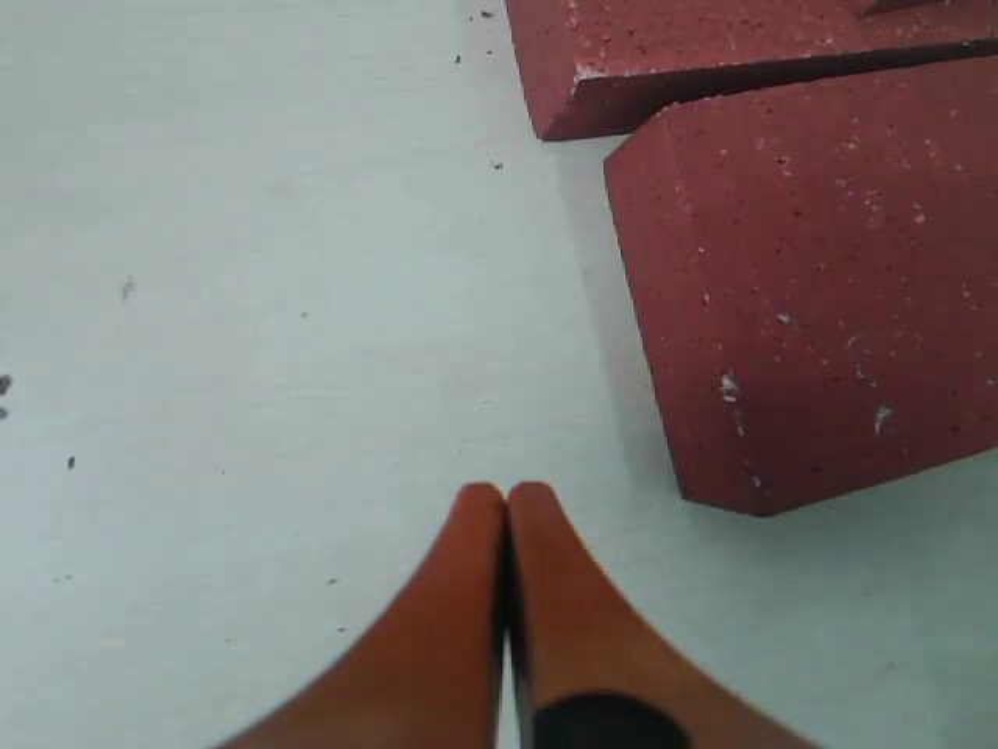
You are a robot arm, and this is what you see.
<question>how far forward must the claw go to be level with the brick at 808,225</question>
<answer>5 inches</answer>
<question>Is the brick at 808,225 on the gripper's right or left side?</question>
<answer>right</answer>
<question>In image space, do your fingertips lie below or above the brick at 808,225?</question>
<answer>below</answer>
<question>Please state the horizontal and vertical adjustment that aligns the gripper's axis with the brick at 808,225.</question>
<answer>3 inches to the right / 1 inch up</answer>
